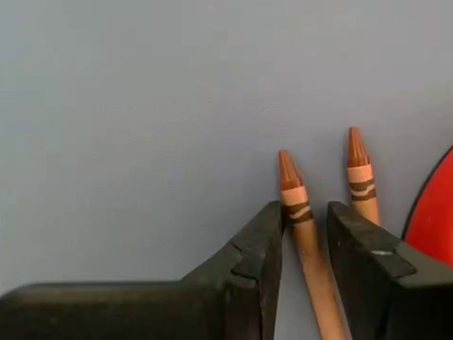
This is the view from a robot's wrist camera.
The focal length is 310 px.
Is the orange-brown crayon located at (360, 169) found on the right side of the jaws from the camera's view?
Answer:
Yep.
